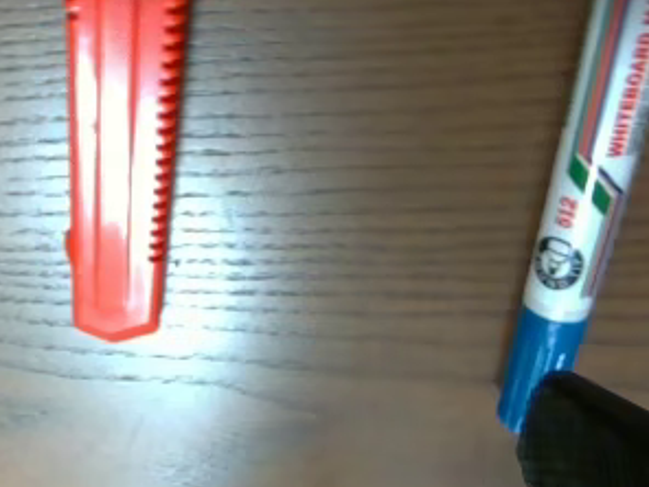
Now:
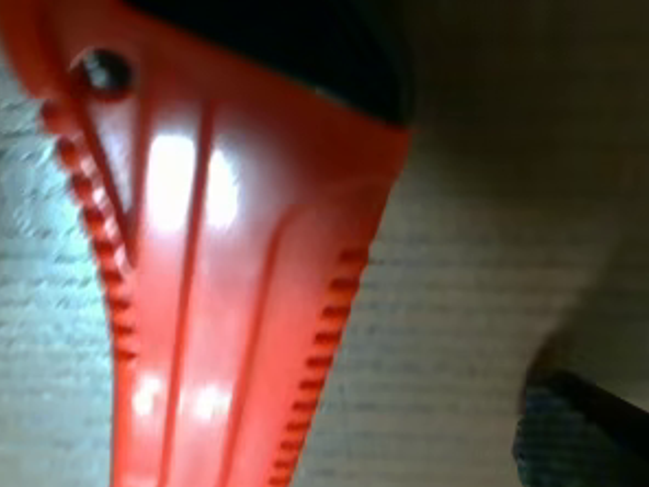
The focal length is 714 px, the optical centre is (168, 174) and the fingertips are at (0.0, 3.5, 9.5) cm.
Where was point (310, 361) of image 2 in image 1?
[170, 10]
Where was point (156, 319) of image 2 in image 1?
out of view
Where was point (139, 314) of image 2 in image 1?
out of view
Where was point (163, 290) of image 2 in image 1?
out of view
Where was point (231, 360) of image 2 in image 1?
[126, 9]
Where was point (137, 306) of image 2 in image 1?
out of view
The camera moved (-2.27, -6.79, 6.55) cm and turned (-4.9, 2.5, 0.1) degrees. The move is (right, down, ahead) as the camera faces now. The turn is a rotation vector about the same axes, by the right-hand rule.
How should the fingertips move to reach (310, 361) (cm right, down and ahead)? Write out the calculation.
Same point in image 1: (170, 10)
Lens distortion: small
Corrected for the turn = (170, 10) rotated by (4.9, -2.5, -0.1) degrees = (138, -56)
Shift in y = -56 − 361 = -417 px
Pixels from centre = -56 − 174 = -230 px
Depth = (focal length × move down − pixels from centre × move ahead) ÷ shift = (714 × (-6.79) − (-230) × 6.55) ÷ (-417) = (-4848.06 − (-1506.5)) ÷ (-417) = -3341.56 ÷ (-417) = 8.0 cm
Right of the camera = (x − centre x) × depth ÷ focal length = (310 − 168) × 8.0 ÷ 714 = 1.6 cm
Down from the camera = (y − centre y) × depth ÷ focal length = (361 − 174) × 8.0 ÷ 714 = 2.1 cm
Offset = (right, down, depth) − fingertips = (1.6, 2.1, 8.0) − (0.0, 3.5, 9.5) = (1.6, -1.4, -1.5) cm
Between the fingers? no
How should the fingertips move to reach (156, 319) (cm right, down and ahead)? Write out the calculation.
Same point in image 1: out of view, so can't triangulate
Depth by eye ≈ 7.8 cm
Right of the camera = (x − centre x) × depth ÷ focal length = (156 − 168) × 7.8 ÷ 714 = -0.1 cm
Down from the camera = (y − centre y) × depth ÷ focal length = (319 − 174) × 7.8 ÷ 714 = 1.6 cm
Offset = (right, down, depth) − fingertips = (-0.1, 1.6, 7.8) − (0.0, 3.5, 9.5) = (-0.1, -1.9, -1.7) cm
Between the fingers? no
